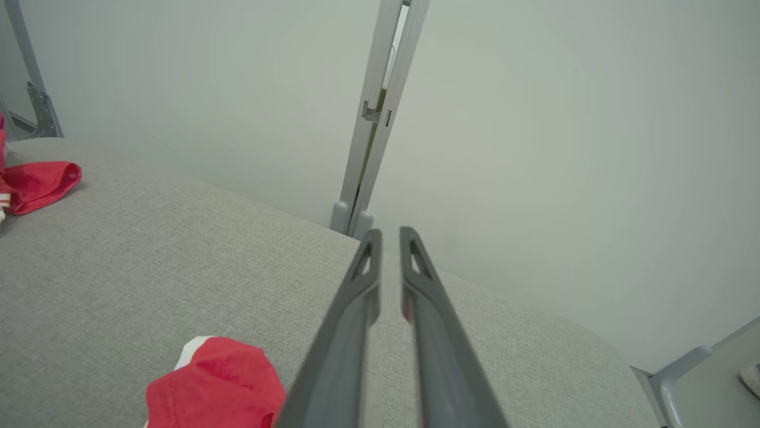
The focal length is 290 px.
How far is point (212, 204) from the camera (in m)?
0.45
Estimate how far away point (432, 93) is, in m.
0.58
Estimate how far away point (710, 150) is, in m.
0.50
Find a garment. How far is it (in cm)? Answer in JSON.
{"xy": [219, 381], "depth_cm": 19.9}
